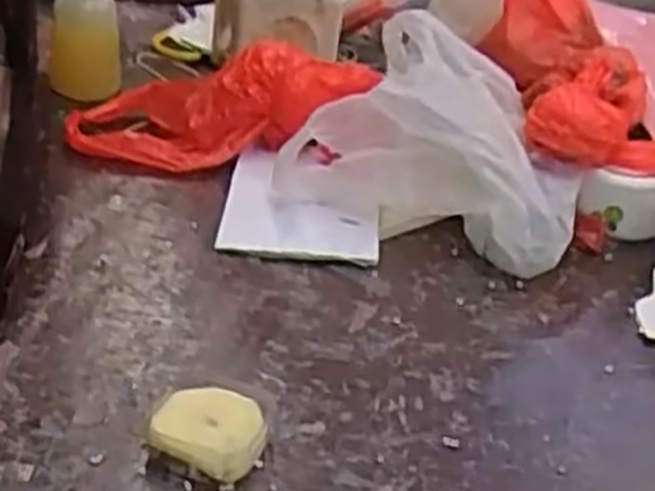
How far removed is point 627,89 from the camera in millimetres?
855

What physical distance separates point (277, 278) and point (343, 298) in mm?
53

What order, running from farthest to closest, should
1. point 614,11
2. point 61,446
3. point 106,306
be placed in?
point 614,11, point 106,306, point 61,446

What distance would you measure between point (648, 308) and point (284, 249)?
11.19 inches

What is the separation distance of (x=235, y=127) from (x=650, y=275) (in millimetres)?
382

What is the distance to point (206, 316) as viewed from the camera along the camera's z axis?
682 mm

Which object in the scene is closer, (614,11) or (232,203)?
(232,203)

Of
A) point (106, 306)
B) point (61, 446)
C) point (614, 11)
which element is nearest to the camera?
point (61, 446)

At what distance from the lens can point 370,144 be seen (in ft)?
2.617

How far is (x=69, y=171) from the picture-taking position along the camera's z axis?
2.771ft

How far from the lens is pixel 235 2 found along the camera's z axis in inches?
43.05

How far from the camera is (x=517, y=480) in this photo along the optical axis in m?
0.568

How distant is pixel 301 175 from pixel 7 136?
2.006 ft

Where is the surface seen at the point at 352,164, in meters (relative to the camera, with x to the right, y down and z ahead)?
(0.020, -0.066, 0.807)

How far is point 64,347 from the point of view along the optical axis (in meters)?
0.637

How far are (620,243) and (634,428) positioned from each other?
246 mm

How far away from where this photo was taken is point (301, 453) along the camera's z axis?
0.569 m

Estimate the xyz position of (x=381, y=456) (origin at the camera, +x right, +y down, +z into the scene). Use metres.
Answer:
(0.032, 0.126, 0.579)

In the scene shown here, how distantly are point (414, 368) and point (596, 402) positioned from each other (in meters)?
0.122

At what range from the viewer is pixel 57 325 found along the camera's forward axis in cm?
66.2

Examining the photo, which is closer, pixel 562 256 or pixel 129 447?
pixel 129 447

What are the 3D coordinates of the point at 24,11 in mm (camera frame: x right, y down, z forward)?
(-392, -302, 1274)

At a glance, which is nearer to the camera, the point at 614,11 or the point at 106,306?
the point at 106,306
